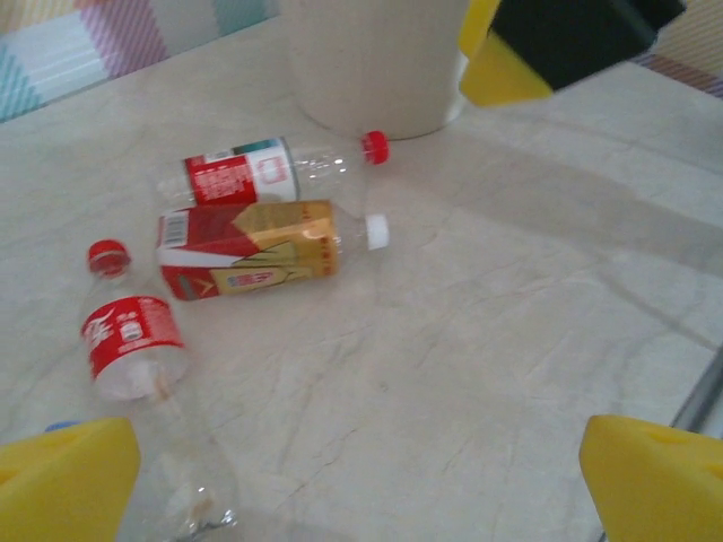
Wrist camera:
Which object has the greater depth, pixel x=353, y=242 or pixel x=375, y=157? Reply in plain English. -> That would be pixel x=375, y=157.
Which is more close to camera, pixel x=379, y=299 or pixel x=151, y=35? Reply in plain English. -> Pixel x=379, y=299 is nearer.
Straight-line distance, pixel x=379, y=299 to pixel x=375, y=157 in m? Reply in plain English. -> Approximately 0.150 meters.
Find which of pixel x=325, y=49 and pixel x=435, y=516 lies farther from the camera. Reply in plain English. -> Pixel x=325, y=49, I'd say.
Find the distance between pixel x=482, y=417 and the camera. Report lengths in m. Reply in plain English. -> Close to 0.320 meters.
